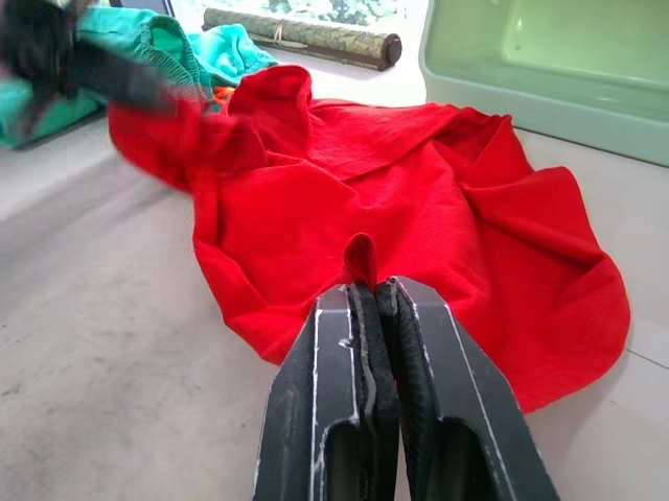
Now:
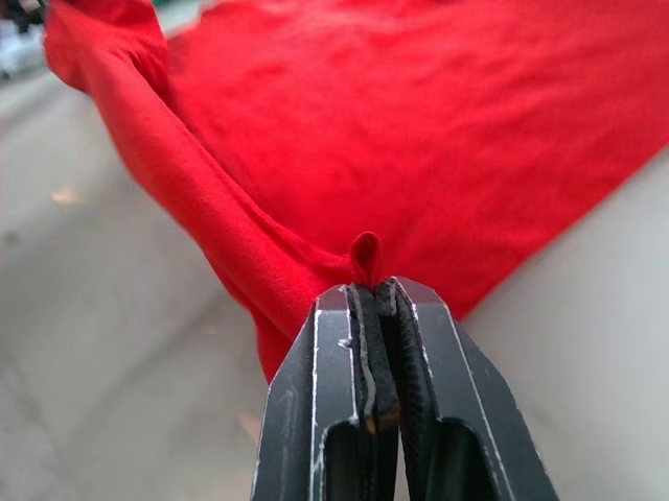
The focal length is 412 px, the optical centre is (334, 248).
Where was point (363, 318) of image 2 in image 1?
on the gripper
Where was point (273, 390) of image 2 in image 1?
on the gripper
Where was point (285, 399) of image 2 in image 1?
on the gripper
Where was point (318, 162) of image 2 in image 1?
out of view
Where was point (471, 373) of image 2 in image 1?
on the gripper
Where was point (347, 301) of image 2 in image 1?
on the gripper
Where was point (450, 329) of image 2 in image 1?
on the gripper
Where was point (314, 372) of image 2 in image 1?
on the gripper
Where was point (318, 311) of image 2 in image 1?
on the gripper
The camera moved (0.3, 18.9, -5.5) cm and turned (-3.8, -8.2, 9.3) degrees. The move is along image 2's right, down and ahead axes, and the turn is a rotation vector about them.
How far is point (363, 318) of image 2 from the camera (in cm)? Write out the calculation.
Same point in image 1: it moves with the camera, so can't triangulate
Depth ≈ 7.5 cm
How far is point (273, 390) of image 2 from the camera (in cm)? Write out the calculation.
Same point in image 1: it moves with the camera, so can't triangulate
Depth ≈ 6.3 cm
